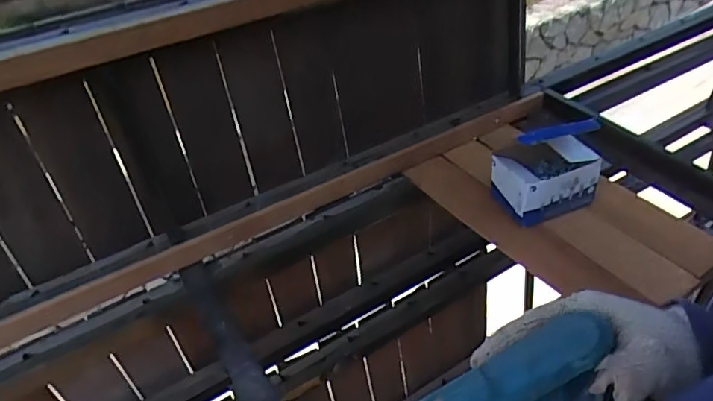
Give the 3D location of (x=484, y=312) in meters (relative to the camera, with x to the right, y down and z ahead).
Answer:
(0.272, 0.239, 1.094)

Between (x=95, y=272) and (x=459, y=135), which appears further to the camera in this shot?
(x=459, y=135)

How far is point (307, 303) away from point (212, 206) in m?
0.25

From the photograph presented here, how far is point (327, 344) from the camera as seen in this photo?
35.51 inches

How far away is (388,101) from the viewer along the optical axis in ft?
3.25

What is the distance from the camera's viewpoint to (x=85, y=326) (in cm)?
66.9

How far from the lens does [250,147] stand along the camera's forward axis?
900 mm

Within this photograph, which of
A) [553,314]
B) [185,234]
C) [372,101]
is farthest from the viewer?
[372,101]

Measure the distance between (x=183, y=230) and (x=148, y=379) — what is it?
249mm

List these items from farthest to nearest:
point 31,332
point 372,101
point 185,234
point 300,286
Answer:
point 372,101 → point 300,286 → point 185,234 → point 31,332

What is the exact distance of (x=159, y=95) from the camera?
0.67m

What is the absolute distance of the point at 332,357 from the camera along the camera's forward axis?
89.5 centimetres

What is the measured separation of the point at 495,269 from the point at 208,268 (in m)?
0.58

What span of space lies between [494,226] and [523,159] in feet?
0.37

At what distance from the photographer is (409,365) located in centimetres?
108.0

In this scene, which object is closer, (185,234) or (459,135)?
(185,234)

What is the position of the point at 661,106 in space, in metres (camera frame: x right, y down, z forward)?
(0.707, -0.217, 1.194)

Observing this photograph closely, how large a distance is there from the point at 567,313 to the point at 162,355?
2.054ft

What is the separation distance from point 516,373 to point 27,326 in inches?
23.54

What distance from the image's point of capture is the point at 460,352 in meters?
1.12

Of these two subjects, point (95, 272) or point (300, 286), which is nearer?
point (95, 272)

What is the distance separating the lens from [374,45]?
0.84 m

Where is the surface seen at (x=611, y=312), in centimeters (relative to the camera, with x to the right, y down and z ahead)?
(18.3, 8.0, 36.9)
